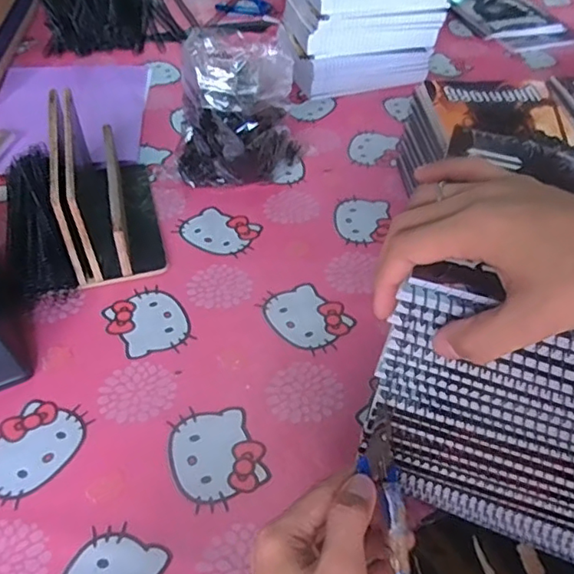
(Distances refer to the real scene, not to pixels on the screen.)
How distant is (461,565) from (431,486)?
2.37 inches

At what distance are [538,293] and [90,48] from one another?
36.14 inches

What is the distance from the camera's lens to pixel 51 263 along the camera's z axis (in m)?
0.55

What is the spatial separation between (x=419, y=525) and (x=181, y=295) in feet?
1.02

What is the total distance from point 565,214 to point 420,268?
2.77 inches

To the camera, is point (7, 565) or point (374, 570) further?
point (7, 565)

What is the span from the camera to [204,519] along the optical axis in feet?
1.41

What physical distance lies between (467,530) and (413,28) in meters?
0.71

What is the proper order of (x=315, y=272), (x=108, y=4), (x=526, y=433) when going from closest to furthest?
(x=526, y=433), (x=315, y=272), (x=108, y=4)

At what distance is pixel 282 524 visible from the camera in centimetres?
30.7

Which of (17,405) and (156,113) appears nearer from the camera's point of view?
(17,405)

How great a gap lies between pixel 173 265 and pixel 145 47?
537 mm

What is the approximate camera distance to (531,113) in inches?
24.52

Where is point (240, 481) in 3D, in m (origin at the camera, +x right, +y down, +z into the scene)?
(-0.037, 0.155, 0.450)

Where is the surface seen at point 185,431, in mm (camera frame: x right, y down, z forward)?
(-86, 123, 480)

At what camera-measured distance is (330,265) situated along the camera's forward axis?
62.0 cm

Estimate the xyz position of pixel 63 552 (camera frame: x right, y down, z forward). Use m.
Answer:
(-0.163, 0.193, 0.411)

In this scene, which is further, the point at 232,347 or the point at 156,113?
the point at 156,113

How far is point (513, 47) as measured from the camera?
3.296ft

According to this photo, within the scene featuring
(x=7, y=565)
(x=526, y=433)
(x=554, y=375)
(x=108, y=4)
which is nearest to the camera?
(x=554, y=375)

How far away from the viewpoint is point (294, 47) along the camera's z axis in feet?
2.88

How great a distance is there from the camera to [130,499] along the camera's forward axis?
44.0 cm

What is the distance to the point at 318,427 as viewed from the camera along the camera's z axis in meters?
0.48
